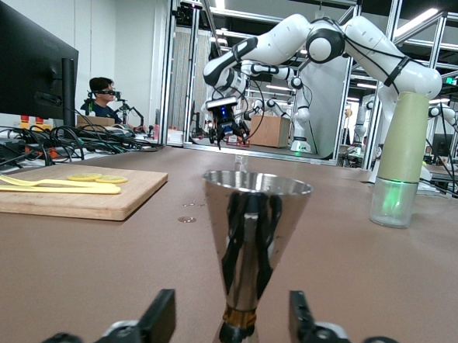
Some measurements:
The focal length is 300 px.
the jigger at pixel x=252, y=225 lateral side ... Right
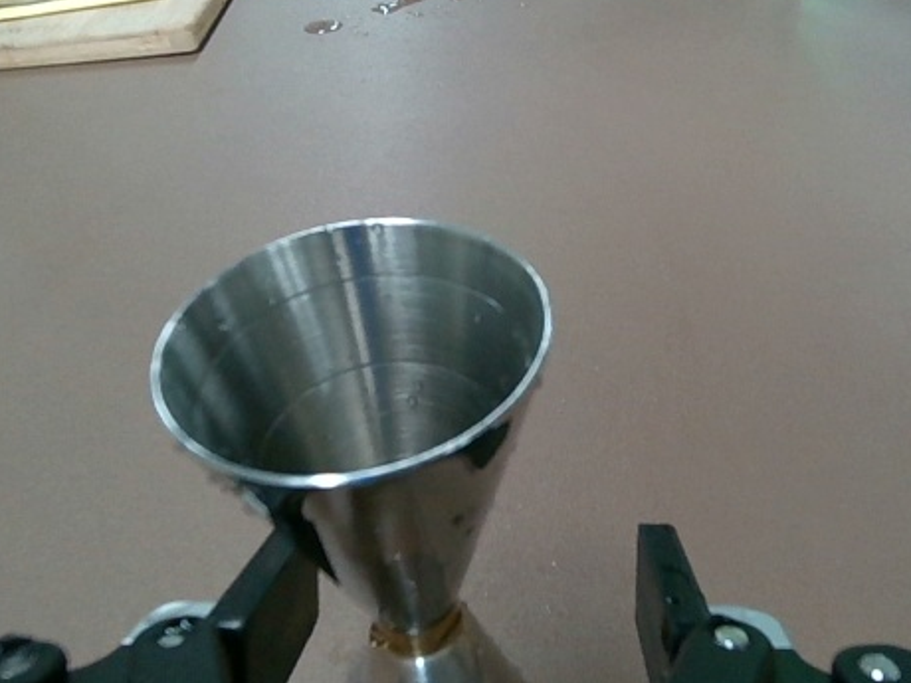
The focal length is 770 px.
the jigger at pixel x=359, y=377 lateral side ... Left
